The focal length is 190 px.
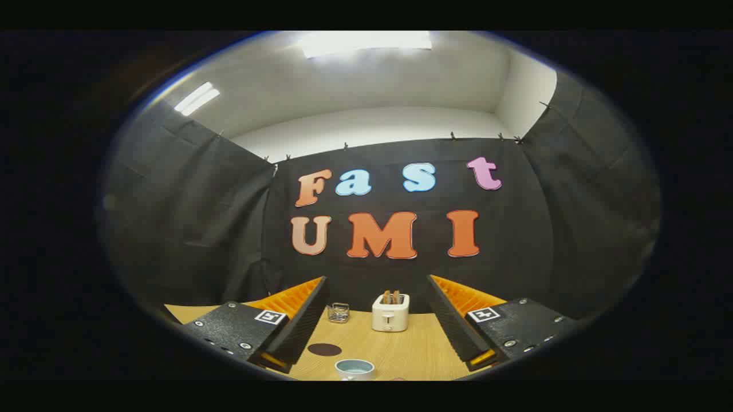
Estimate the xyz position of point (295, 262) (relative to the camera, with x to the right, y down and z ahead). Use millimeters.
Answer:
(-519, 389, 1180)

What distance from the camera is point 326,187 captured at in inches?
49.61

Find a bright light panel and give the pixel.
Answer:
(366, 43)

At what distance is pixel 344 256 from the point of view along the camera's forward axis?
1065 mm

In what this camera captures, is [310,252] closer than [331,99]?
Yes

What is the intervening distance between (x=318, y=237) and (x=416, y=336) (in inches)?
34.06

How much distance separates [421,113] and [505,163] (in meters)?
1.182

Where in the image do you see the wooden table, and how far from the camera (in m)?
(412, 348), 0.488 m

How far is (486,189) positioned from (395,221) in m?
0.562

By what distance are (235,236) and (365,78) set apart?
2.051 m

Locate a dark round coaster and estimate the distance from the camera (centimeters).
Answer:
[324, 348], 50.1 centimeters

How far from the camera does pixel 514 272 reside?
2.411 feet

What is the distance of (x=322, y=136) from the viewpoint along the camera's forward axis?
175.3 centimetres

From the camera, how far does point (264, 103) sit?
159.2 cm

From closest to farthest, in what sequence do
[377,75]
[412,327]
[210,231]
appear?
[412,327], [210,231], [377,75]

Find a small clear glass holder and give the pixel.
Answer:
(338, 312)

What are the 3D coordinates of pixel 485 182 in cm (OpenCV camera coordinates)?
(65.5, -20.3, 91.6)

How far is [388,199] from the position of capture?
1076mm

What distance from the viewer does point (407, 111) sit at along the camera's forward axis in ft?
5.550

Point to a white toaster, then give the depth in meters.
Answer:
(390, 312), 0.637 meters

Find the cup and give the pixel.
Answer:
(354, 368)

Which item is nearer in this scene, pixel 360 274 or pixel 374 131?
pixel 360 274

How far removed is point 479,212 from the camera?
2.907 feet
